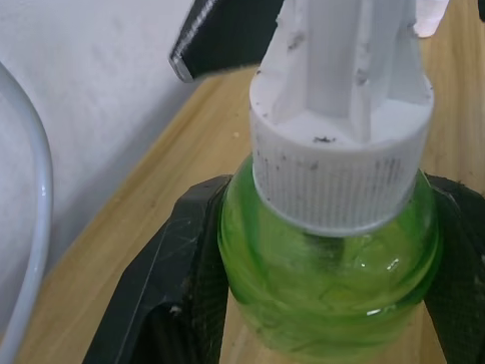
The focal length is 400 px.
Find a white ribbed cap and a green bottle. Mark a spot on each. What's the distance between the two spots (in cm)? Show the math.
White ribbed cap: pixel (343, 95), depth ≈ 5.6 cm
Green bottle: pixel (330, 238), depth ≈ 6.2 cm
Offset across the image ≈ 2.1 cm
Depth offset = 6.2 - 5.6 = 0.6 cm
Distance = √(offset across the image² + depth offset²) = √(2.1² + 0.6²) = 2.2 cm
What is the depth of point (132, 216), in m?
0.230
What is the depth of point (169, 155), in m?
0.264
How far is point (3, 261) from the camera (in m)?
0.226
